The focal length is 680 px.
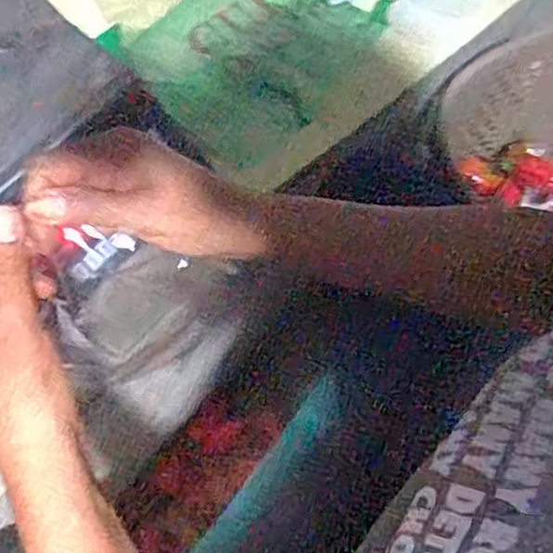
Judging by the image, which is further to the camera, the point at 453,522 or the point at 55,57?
the point at 55,57

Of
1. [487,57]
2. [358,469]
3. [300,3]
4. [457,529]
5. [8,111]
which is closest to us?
[457,529]

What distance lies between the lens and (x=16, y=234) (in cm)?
30.8

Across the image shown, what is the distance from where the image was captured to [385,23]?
757mm

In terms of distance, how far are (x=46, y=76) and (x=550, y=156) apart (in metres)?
0.700

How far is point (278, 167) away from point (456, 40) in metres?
0.273

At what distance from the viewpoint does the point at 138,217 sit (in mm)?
341

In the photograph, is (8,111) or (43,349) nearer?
(43,349)

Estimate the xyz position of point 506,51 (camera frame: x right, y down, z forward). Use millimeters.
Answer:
(276, -273, 832)

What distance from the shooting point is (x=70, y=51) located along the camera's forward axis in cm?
59.2

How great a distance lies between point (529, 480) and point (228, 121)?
1.625 ft

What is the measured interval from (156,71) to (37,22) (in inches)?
5.20

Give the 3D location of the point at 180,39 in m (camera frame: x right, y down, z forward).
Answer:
(-0.103, -0.253, 0.704)

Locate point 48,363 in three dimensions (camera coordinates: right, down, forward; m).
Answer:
(-0.103, 0.039, 0.301)

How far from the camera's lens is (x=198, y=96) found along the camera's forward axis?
68.4cm

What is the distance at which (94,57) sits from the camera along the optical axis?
0.607m

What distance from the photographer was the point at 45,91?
0.565 m

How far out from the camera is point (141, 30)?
70.3cm

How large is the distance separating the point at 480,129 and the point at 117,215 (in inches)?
28.32

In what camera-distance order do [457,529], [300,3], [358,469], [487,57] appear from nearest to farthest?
[457,529] → [358,469] → [300,3] → [487,57]

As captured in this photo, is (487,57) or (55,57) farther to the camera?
(487,57)

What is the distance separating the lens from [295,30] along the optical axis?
0.732 m

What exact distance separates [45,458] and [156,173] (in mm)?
147
